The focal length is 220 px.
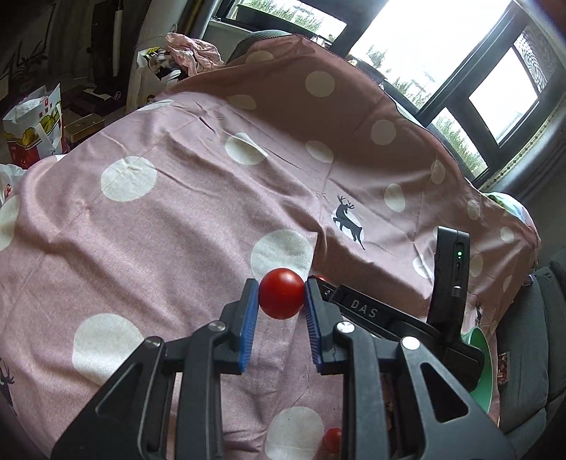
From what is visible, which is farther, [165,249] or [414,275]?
[414,275]

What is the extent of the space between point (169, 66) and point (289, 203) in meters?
0.436

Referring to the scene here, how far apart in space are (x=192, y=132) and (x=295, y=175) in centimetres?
17.5

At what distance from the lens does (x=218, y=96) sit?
0.374m

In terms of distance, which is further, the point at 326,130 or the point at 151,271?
the point at 326,130

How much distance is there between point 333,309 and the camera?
0.092 m

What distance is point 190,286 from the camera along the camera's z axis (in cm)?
17.3

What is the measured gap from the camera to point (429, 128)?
0.956 m

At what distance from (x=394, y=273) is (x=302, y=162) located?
0.240 m

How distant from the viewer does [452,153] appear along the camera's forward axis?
1004 mm

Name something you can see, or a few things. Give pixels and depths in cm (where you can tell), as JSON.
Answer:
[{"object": "dark sofa", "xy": [531, 354]}, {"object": "pink spotted cloth", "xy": [177, 219], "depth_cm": 19.7}, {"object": "green bowl", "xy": [484, 387]}, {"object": "red tomato", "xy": [282, 298], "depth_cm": 11.5}, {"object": "paper bag", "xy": [35, 124]}]

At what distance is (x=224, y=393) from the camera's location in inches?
4.80

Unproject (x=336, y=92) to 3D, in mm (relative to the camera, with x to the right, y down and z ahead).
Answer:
(122, -318, 414)

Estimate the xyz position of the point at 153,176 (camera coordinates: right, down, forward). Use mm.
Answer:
(-147, -62, 208)

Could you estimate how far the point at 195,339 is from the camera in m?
0.067

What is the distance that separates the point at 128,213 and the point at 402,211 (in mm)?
495

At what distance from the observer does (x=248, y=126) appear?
1.148 feet

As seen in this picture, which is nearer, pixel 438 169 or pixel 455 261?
pixel 455 261
